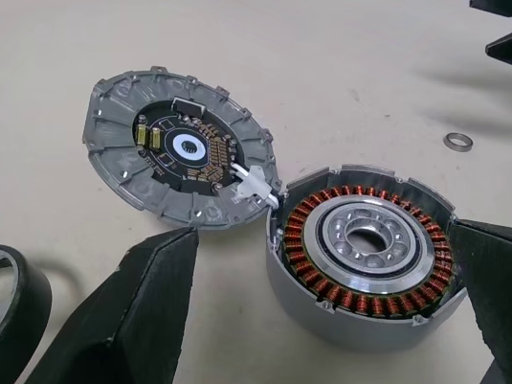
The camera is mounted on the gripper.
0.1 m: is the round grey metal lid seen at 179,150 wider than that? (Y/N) N.
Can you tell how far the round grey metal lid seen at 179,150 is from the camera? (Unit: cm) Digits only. 16.3
